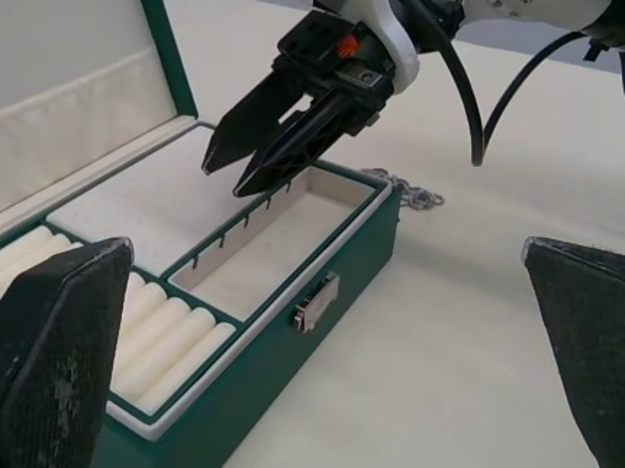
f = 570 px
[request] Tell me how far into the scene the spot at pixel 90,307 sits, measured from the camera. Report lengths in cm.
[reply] Around 7.9 cm
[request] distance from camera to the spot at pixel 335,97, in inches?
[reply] Around 11.1 in
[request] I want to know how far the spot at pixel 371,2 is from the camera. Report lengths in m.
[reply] Around 0.256 m
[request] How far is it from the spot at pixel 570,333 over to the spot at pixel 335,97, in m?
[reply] Around 0.210 m
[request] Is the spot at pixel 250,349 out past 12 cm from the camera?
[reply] Yes
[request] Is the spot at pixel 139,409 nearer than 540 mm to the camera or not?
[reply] Yes
